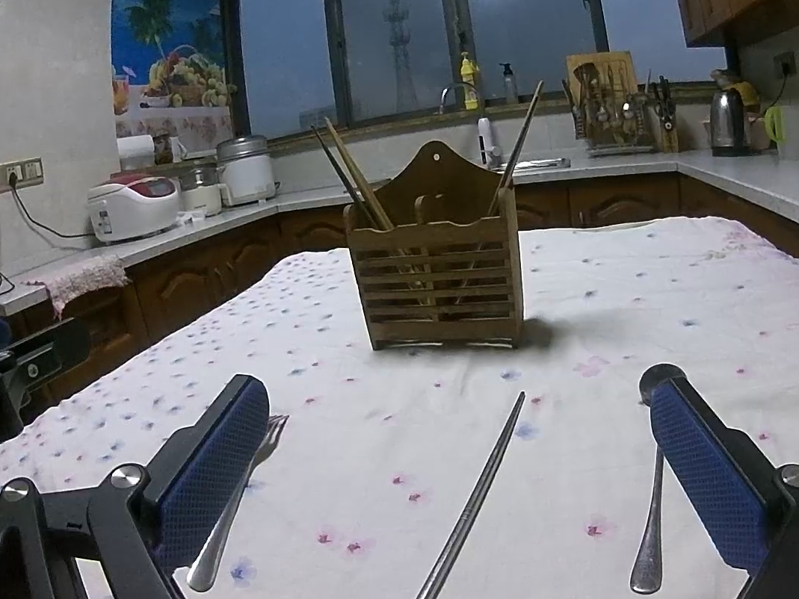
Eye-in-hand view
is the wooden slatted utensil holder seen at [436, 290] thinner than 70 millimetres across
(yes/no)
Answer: no
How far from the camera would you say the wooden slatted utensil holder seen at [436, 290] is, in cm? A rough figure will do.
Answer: 40 centimetres
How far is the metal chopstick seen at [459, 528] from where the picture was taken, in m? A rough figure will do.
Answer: 0.20 metres
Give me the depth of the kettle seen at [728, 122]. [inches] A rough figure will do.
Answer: 51 inches
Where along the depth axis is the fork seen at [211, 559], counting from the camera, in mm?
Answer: 175 millimetres
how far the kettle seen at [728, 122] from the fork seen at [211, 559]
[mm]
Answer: 1616 millimetres
